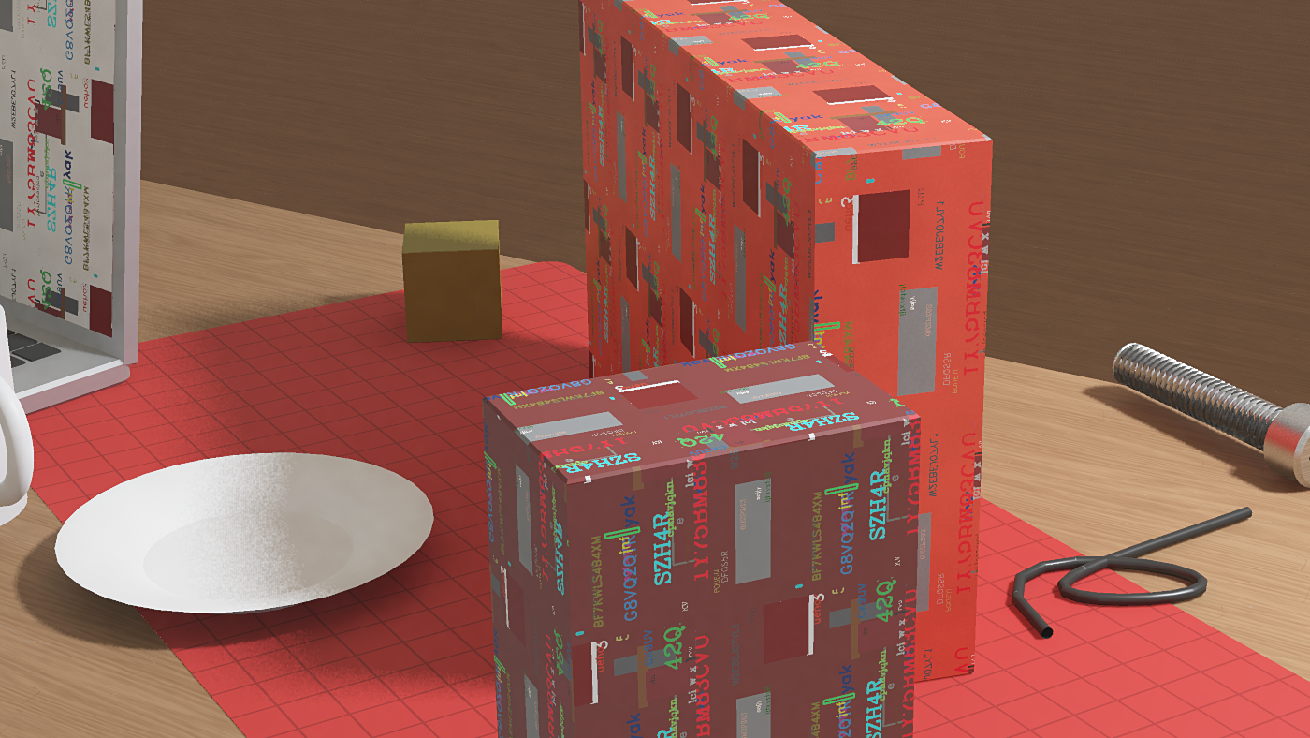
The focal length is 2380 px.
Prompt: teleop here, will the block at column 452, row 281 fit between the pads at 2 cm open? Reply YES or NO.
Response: NO

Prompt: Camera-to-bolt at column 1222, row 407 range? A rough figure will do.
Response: 100 cm

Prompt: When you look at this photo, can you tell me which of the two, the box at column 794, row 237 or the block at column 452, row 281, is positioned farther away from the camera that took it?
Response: the block

